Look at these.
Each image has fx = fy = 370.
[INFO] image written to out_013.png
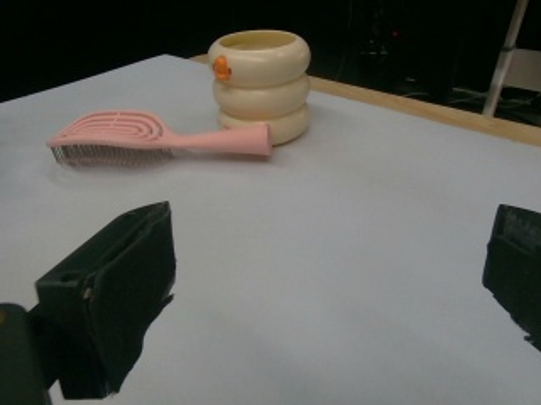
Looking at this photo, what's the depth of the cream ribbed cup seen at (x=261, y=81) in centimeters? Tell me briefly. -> Roughly 34.0 cm from the viewpoint.
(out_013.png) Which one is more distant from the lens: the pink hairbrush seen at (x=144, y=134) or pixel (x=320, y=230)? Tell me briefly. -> Looks like the pink hairbrush seen at (x=144, y=134).
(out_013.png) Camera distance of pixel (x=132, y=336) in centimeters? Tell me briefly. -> Depth: 7.3 cm.
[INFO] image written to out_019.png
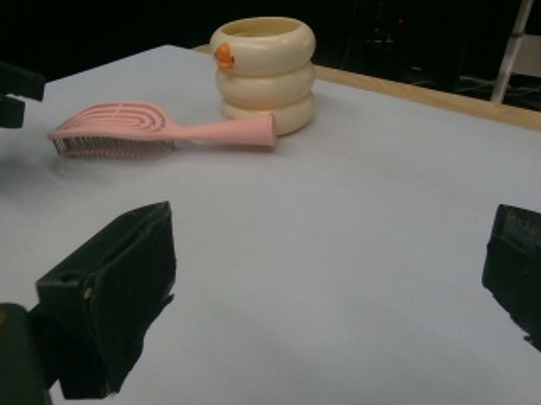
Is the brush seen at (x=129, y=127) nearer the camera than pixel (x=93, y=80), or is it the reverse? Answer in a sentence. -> It looks like the brush seen at (x=129, y=127) is nearer.
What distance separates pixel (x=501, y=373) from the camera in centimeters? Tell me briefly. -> 17.5 cm, roughly.
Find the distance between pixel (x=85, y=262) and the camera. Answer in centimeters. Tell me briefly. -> Close to 6.8 cm.
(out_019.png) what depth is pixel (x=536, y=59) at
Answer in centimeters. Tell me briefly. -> 137.6 cm from the camera.
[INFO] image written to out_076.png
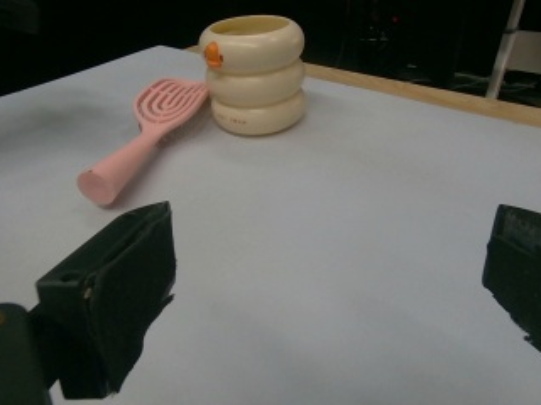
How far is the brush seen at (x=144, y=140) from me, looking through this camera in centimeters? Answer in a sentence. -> The camera is 34.4 cm from the brush seen at (x=144, y=140).
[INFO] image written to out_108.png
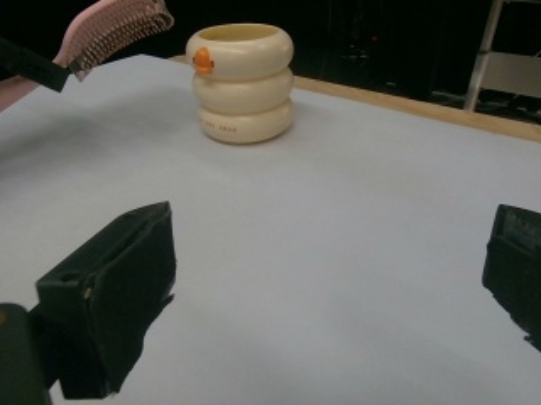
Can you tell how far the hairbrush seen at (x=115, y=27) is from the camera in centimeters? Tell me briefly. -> Estimated at 35.4 cm.
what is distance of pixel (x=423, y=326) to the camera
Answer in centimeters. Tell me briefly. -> 19.5 cm.
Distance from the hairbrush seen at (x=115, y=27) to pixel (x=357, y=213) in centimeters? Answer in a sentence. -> It comes to 28.5 cm.
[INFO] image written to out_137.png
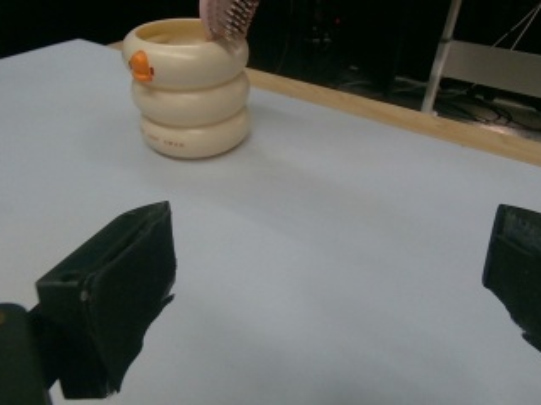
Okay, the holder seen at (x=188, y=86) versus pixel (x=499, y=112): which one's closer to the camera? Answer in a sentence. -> I'd say the holder seen at (x=188, y=86).
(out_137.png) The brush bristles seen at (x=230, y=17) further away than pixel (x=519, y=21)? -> No
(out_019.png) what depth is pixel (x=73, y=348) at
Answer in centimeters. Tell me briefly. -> 6.6 cm.
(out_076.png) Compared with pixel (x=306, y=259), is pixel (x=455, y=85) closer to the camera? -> No
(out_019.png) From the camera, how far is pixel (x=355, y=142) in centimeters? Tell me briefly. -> About 36.1 cm from the camera.
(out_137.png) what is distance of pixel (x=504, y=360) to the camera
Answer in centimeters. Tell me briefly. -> Roughly 18.7 cm from the viewpoint.
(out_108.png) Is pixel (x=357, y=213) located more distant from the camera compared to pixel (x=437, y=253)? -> Yes
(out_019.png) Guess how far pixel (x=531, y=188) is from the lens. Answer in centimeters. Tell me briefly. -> Roughly 28.2 cm.
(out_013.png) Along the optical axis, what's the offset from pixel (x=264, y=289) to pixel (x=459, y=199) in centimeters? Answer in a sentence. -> The gap is 5.8 cm.
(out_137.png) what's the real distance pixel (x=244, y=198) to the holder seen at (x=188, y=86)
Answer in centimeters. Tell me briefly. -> Close to 9.7 cm.
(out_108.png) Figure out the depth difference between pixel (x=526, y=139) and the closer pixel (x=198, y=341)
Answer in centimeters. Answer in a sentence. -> It's 19.2 cm deeper.
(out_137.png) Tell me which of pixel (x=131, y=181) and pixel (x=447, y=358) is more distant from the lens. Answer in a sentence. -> Pixel (x=131, y=181) is more distant.
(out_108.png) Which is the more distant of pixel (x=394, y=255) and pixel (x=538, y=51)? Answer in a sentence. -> The more distant is pixel (x=538, y=51).
